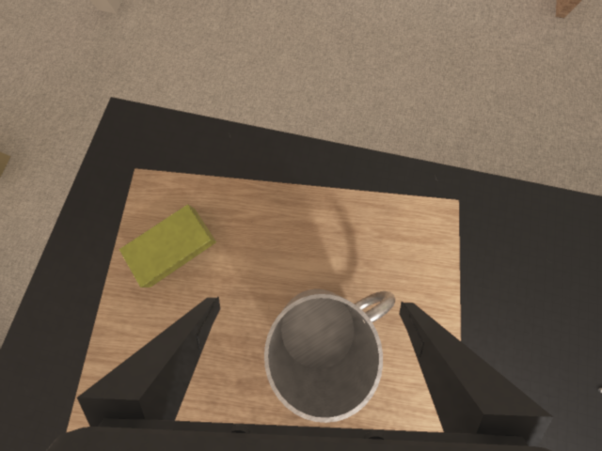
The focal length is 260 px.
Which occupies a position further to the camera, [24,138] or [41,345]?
[24,138]

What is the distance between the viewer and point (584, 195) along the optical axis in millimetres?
324

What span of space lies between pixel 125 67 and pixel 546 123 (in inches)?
85.41

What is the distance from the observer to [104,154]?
35.0 centimetres

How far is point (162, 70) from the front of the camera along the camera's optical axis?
1.361 metres

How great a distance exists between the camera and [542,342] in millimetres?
290

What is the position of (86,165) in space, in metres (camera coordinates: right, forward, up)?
(-0.291, 0.347, 0.081)

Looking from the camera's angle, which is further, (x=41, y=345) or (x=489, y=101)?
(x=489, y=101)

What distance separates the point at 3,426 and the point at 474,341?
0.535 m

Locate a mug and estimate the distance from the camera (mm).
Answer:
(326, 353), 288 mm

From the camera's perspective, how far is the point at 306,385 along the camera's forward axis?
0.235m

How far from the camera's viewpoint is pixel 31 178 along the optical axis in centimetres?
125.1

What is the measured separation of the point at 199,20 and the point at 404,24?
3.694 ft

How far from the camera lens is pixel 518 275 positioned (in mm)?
306

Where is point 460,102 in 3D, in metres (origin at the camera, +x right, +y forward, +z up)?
(0.799, 1.285, 0.615)

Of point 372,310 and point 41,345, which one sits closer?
point 372,310

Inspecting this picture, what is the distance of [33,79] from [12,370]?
1801 millimetres

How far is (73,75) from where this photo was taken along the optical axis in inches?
53.83

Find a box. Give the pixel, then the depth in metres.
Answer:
[166,246], 0.299 metres
